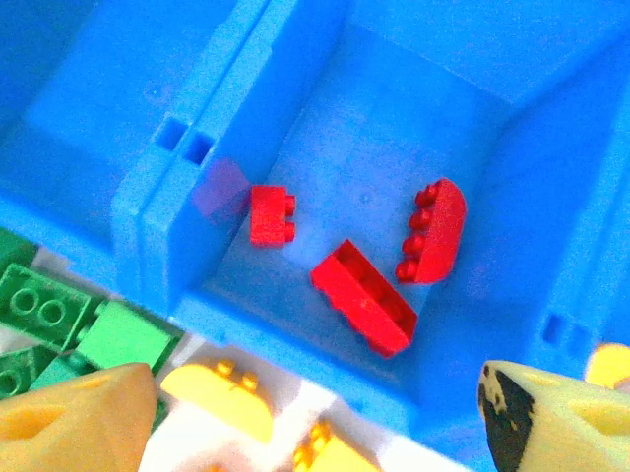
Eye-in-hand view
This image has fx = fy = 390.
Q: Which is further off, pixel (525, 153) or the blue tray at (157, 226)?
a. pixel (525, 153)
b. the blue tray at (157, 226)
A: a.
Q: What's the distance to pixel (434, 40) from the camera position?
a. 11.7 centimeters
b. 24.9 centimeters
A: b.
Q: how far away is pixel (396, 167) from the camera in this shot
a. 51.4 centimeters
b. 209.2 centimeters
c. 25.5 centimeters
d. 103.7 centimeters
A: c.
Q: Find the depth of pixel (157, 92).
a. 69.0 centimeters
b. 41.5 centimeters
c. 114.8 centimeters
d. 25.0 centimeters
A: d.
Q: closest to cam between pixel (255, 416) and pixel (388, 29)?
a. pixel (388, 29)
b. pixel (255, 416)
A: b.
